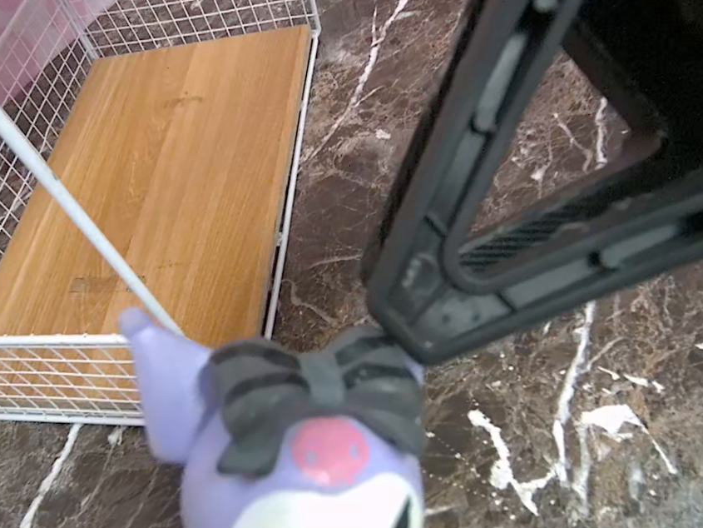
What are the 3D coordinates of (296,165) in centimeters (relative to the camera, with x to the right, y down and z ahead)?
(-3.8, -6.0, 36.9)

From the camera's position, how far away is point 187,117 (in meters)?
0.401

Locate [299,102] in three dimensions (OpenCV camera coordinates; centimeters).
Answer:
(-3.8, -10.4, 39.1)

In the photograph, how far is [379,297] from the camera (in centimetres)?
8.9

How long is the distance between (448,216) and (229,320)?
9.03 inches

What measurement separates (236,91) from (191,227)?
0.119 meters

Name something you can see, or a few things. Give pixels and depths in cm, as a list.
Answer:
- bottom board (175, 175): 36.9 cm
- purple-and-black plastic toy (307, 502): 7.0 cm

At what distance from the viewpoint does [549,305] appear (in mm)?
86

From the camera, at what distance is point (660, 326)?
26.7 cm

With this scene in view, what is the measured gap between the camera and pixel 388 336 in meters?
0.090

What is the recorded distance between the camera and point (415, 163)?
0.344 ft

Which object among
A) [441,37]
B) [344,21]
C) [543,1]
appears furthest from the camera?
[344,21]

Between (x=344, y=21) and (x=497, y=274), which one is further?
(x=344, y=21)

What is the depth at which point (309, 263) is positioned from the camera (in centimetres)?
32.5

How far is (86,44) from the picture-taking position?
466mm

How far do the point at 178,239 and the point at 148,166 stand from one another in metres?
0.074

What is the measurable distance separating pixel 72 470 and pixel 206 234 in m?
0.141

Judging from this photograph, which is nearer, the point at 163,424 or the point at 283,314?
the point at 163,424
